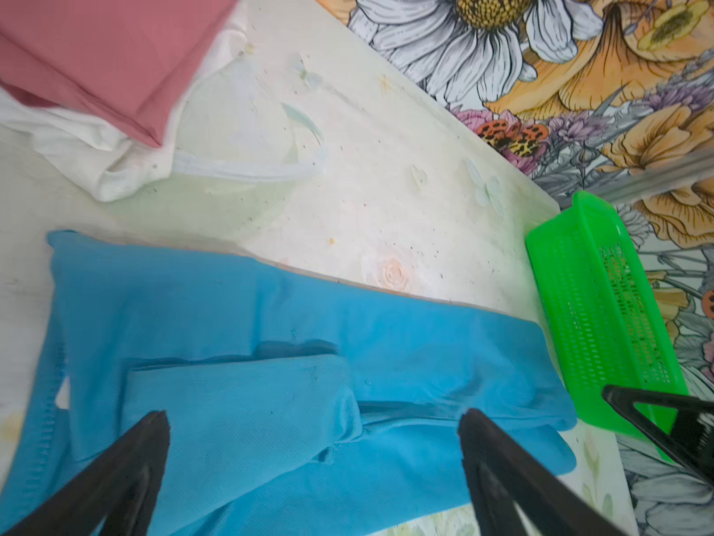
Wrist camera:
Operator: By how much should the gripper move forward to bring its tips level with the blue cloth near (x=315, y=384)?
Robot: Roughly 8.9 cm.
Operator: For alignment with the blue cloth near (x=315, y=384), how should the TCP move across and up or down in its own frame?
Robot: Left 0.1 cm, down 8.1 cm.
